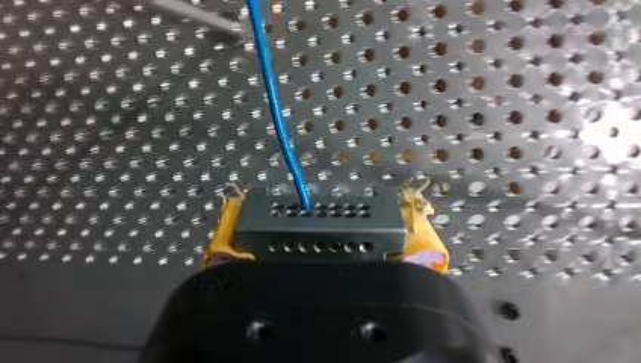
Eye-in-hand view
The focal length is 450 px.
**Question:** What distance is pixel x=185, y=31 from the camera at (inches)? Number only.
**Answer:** 11.3

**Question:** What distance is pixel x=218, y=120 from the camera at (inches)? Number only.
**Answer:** 11.6

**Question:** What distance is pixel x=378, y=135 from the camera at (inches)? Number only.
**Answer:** 10.9

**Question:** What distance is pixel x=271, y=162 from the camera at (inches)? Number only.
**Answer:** 11.6

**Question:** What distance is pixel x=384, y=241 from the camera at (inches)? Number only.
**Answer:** 4.3

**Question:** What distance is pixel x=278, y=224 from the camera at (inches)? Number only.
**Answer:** 4.4

